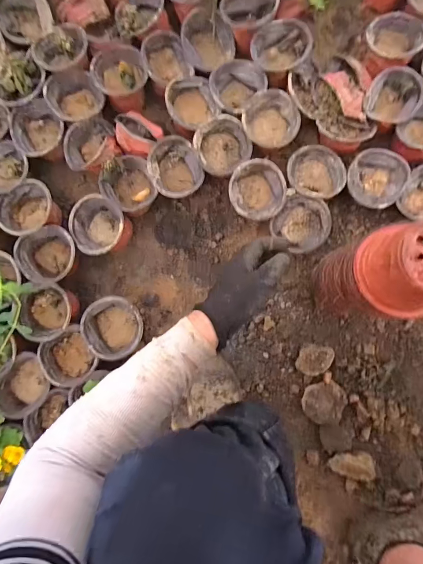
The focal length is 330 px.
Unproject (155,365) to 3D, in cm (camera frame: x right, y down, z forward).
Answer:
(-5.7, 8.5, 33.4)

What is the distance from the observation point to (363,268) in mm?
345

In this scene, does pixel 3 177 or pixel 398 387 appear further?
pixel 3 177

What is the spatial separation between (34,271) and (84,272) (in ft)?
0.28

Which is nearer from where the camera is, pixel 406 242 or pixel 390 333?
pixel 406 242

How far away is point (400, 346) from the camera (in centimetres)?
58.4

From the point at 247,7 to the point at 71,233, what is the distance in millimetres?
520

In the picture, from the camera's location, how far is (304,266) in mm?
604

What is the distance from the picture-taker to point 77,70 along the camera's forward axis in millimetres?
604

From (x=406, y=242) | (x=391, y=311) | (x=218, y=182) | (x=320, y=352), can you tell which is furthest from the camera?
(x=218, y=182)

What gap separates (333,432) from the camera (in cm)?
56.9

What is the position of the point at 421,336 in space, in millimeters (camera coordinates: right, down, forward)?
(375, 97, 589)

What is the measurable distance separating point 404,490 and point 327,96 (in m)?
0.69

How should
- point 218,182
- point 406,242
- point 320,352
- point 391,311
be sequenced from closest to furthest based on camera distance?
point 406,242, point 391,311, point 320,352, point 218,182

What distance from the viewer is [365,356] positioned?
573 millimetres

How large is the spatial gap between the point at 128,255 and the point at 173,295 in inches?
4.55

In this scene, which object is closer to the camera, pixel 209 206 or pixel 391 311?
pixel 391 311

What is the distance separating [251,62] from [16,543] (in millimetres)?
707

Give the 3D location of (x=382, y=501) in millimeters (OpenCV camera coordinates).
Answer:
(294, 377, 567)

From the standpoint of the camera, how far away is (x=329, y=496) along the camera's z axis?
0.58 metres

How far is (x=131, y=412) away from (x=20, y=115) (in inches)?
23.22

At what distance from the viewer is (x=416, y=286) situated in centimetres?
28.3

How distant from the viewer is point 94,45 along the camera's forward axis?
602 mm
